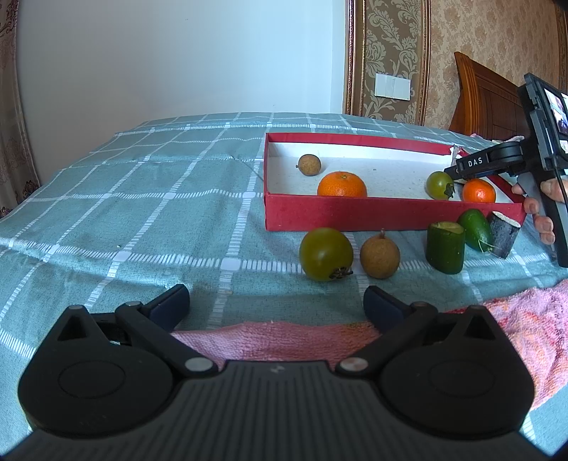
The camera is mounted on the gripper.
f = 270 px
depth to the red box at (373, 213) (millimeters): 203
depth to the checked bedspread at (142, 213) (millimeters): 240
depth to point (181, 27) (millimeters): 661
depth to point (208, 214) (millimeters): 237
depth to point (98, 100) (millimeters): 708
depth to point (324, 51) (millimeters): 811
